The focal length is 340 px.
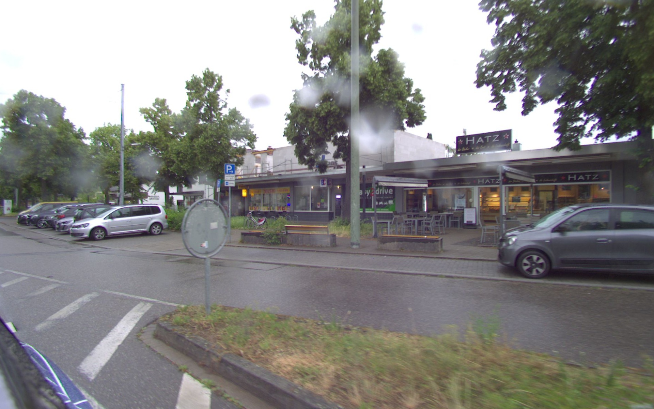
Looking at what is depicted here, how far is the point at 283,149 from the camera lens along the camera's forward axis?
29509 millimetres

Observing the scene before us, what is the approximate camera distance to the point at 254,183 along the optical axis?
30.7 meters

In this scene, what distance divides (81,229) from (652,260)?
19645 millimetres

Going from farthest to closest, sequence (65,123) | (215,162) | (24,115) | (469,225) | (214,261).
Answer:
1. (65,123)
2. (24,115)
3. (215,162)
4. (469,225)
5. (214,261)

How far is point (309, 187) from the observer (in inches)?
1101

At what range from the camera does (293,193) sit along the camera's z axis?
95.7ft

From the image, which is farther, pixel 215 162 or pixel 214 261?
pixel 215 162

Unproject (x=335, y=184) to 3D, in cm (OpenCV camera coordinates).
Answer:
(105, -139, 2604)

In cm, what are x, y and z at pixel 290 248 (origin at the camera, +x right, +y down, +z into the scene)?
(-112, 155, 1204)

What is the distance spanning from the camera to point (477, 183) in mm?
19380

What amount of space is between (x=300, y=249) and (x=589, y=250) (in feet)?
26.2

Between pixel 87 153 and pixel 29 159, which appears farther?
pixel 87 153

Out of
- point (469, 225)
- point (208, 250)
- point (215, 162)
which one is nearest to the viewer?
point (208, 250)

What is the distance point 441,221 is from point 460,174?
9.51 ft

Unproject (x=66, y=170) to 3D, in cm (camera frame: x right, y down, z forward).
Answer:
(-2728, -340, 3631)

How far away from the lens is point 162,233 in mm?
19508

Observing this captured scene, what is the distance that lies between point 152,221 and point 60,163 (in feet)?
87.0

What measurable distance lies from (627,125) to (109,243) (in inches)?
803

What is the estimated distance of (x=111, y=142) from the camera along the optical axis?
42558 mm

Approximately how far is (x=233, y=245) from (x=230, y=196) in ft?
77.0

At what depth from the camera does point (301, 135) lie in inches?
718

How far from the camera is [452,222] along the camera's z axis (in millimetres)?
20078

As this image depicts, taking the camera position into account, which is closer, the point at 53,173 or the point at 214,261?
the point at 214,261
